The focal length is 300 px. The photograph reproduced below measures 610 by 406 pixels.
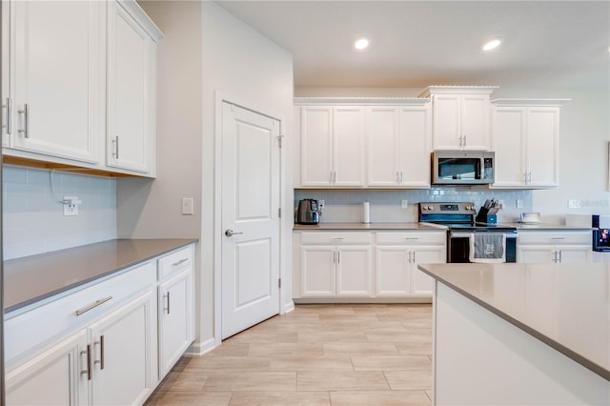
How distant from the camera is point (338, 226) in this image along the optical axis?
3559 mm

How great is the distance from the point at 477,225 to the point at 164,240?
3453 millimetres

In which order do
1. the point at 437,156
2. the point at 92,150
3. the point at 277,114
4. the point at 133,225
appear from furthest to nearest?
the point at 437,156 → the point at 277,114 → the point at 133,225 → the point at 92,150

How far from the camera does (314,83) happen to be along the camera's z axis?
3994mm

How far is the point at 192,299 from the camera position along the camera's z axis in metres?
2.28

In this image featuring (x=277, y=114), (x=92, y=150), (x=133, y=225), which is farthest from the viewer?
(x=277, y=114)

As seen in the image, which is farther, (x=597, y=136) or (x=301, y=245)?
(x=597, y=136)

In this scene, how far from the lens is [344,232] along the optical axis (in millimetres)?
3404

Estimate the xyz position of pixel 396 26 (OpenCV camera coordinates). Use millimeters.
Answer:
(843, -1621, 2770)

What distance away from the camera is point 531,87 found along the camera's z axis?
13.5 ft

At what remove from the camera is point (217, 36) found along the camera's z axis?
8.22 feet

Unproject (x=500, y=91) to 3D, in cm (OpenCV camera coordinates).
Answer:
(270, -153, 416)

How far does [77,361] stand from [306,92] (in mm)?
3705

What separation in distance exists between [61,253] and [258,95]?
200 cm

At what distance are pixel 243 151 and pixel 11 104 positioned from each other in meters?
1.65

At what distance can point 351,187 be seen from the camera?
3.70 meters

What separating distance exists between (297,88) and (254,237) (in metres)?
2.29

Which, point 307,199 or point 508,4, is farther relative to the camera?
point 307,199

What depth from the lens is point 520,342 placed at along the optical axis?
2.78 ft

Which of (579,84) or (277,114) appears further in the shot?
(579,84)

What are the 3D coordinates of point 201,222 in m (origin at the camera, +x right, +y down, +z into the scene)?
(-0.81, 0.15, 2.35)

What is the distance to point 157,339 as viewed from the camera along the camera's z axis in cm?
177

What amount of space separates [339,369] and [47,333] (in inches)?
68.8
